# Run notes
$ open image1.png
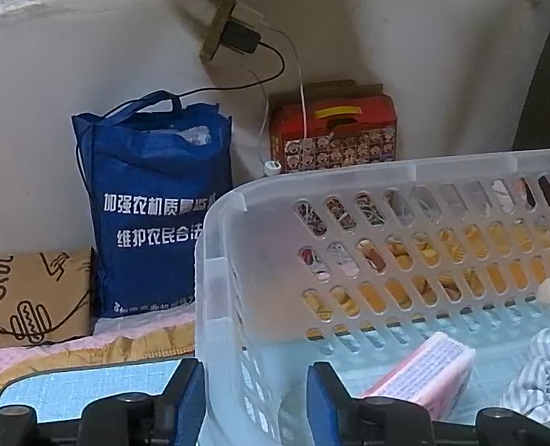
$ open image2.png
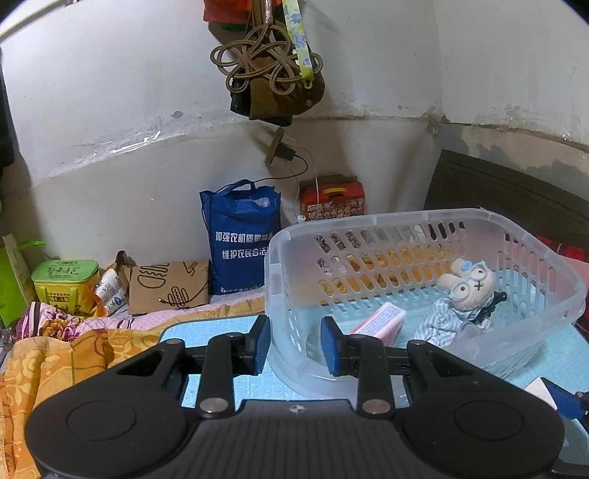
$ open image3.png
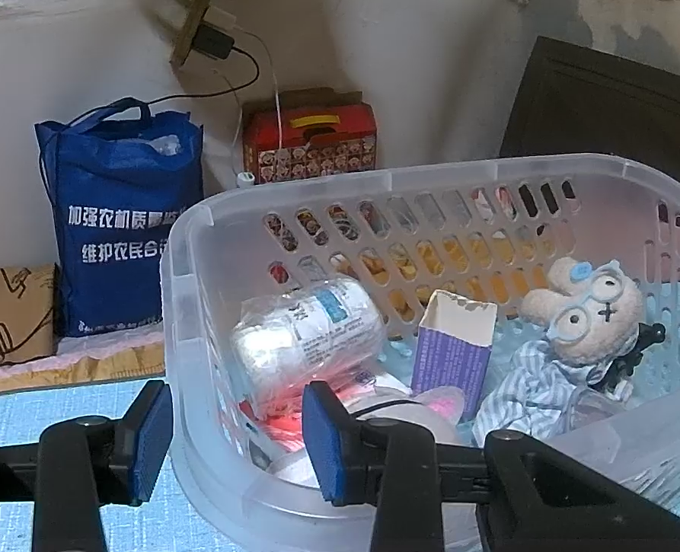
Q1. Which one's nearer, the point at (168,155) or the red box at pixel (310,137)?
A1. Of the two, the point at (168,155) and the red box at pixel (310,137), the one nearest the camera is the point at (168,155).

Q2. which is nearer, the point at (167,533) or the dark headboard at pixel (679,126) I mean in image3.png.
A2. Between the point at (167,533) and the dark headboard at pixel (679,126), the one that comes first in depth is the point at (167,533).

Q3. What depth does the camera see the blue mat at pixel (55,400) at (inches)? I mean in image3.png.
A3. The distance from the camera to the blue mat at pixel (55,400) is 12.6 inches.

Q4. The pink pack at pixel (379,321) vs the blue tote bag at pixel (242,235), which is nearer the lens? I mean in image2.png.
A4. Depth-wise, of the pink pack at pixel (379,321) and the blue tote bag at pixel (242,235), the nearer is the pink pack.

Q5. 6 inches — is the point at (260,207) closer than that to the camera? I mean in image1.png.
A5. no

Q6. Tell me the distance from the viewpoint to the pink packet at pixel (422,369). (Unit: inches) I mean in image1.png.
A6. From the lens, the pink packet at pixel (422,369) is about 8.8 inches away.

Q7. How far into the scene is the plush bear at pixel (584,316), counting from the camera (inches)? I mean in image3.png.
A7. The range from the camera to the plush bear at pixel (584,316) is 9.8 inches.

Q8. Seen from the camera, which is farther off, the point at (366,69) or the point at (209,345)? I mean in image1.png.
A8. Checking the point at (366,69) against the point at (209,345), the farther from the camera turns out to be the point at (366,69).

